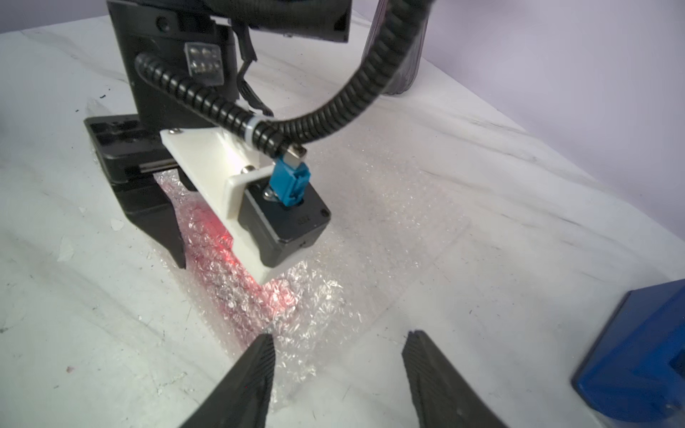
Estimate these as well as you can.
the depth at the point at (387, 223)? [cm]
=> about 30.0 centimetres
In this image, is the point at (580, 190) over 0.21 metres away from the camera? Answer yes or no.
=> yes
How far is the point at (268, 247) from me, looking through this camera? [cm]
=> about 9.9 centimetres
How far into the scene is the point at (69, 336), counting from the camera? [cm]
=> about 21.0 centimetres
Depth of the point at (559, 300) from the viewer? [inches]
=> about 10.7 inches
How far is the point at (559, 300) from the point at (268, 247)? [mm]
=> about 339 millimetres
